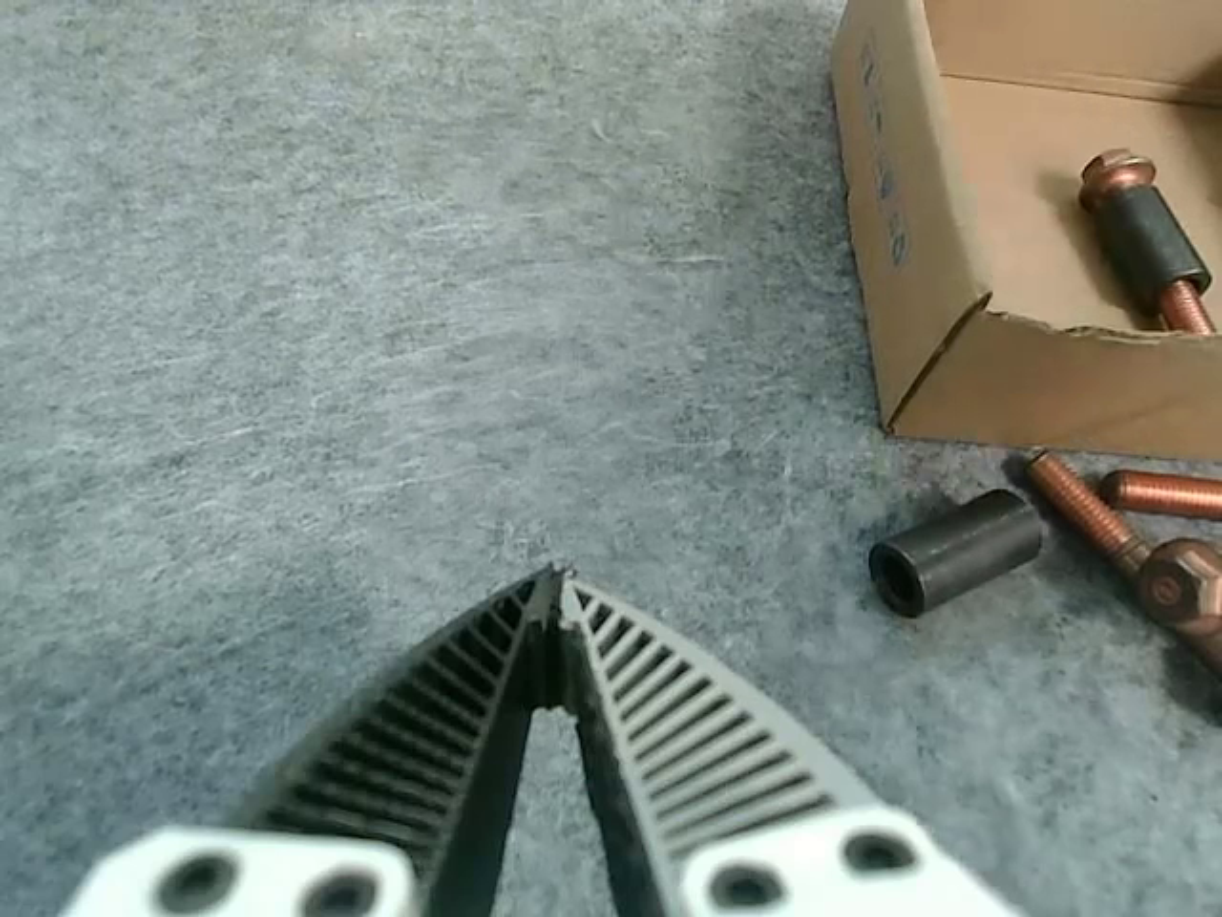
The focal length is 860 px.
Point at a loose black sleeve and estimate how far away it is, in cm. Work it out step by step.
Position in the image: (955, 551)
Edges: (878, 589), (1037, 510)
Span in the image = √((1037 − 878)² + (589 − 510)²) = 178 px
Actual span ≈ 3.9 cm
Distance from the camera = focal length × actual span ÷ span in the image = 860 × 3.9 ÷ 178 = 18.8 cm
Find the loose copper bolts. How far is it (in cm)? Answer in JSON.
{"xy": [1085, 507], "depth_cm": 20.3}
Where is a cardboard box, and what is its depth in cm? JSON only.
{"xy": [900, 249], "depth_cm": 21.5}
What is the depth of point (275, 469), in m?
0.201
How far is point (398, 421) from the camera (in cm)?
20.9
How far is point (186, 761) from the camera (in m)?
0.167
